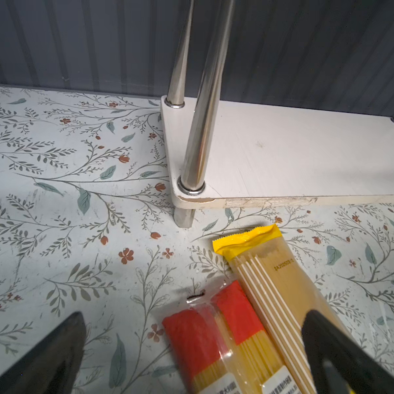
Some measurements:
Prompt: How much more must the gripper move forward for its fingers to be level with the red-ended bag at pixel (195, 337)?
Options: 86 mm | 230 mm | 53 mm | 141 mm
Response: 53 mm

